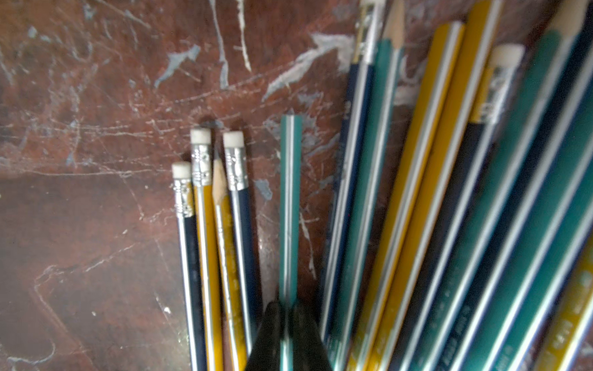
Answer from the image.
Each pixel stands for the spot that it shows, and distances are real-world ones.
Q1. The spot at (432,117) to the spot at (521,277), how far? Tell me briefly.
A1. About 2.3 inches, straight-line.

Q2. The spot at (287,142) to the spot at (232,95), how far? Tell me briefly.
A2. About 1.0 inches, straight-line.

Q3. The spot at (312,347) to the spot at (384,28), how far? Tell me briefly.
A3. About 3.6 inches, straight-line.

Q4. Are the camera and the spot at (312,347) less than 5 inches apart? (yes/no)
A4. Yes.

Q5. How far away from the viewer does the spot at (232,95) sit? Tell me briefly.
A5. Looks like 3.1 inches.

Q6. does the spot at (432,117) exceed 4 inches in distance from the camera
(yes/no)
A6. No.

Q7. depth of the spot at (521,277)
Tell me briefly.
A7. Estimated at 3.1 inches.

